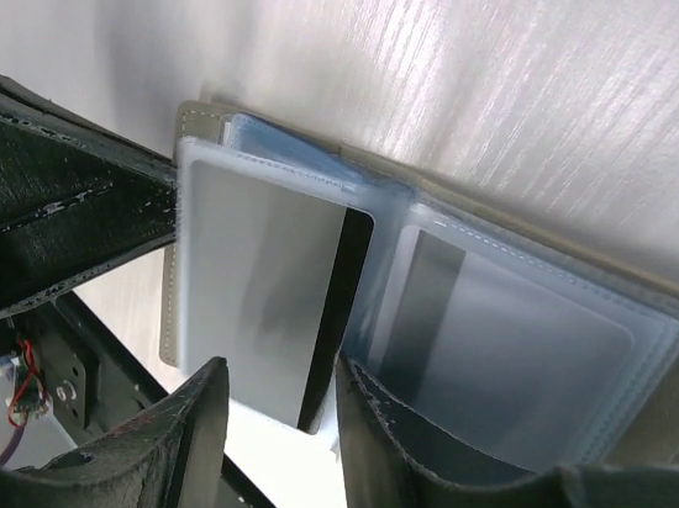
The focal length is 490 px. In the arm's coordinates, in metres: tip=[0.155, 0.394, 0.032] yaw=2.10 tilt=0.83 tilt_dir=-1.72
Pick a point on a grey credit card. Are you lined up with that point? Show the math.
Grey credit card: pixel (259, 297)
Where the gripper would land if lowered vertically: (295, 358)
Offset right in the image ≈ -0.011 m
Offset up in the image ≈ 0.019 m
Image right, in the arm's axes = (cos(yaw), sin(yaw)) = (cos(2.10), sin(2.10)) = (-0.505, 0.863)
Image up, in the arm's axes = (-sin(yaw), cos(yaw)) = (-0.863, -0.505)
Move = offset right · image right + offset up · image up = -0.011 · (-0.505, 0.863) + 0.019 · (-0.863, -0.505) = (-0.011, -0.019) m
New position = tip + move = (0.155, 0.394) + (-0.011, -0.019) = (0.144, 0.375) m
Length of the move = √((-0.011)² + (-0.019)²) = 0.022 m
Lined up (within 0.02 m)? 0.022 ≥ 0.02, so no
